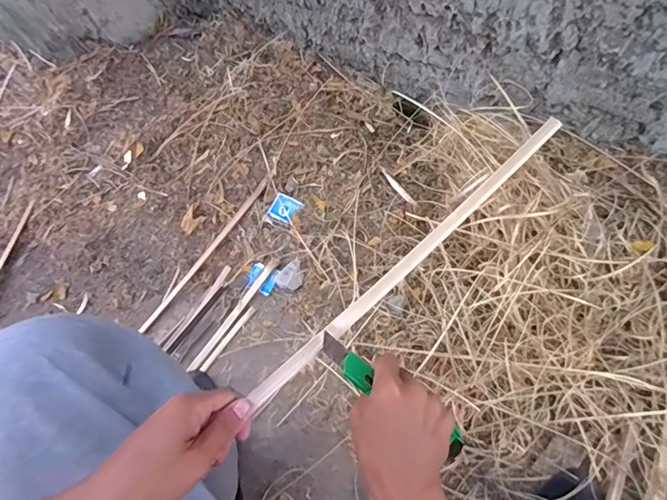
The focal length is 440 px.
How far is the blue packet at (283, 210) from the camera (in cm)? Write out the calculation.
Endpoints: (288, 195), (270, 224)
Actual size ≈ 7.8 cm
Size in the image = √((288 − 270)² + (224 − 195)²) = 34 px
Distance = focal length × actual size ÷ size in the image = 440 × 7.8 ÷ 34 = 100.9 cm
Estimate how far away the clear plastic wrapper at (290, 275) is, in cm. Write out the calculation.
Endpoints: (294, 259), (293, 290)
Actual size ≈ 6.7 cm
Size in the image = √((294 − 293)² + (290 − 259)²) = 31 px
Distance = focal length × actual size ÷ size in the image = 440 × 6.7 ÷ 31 = 95.1 cm
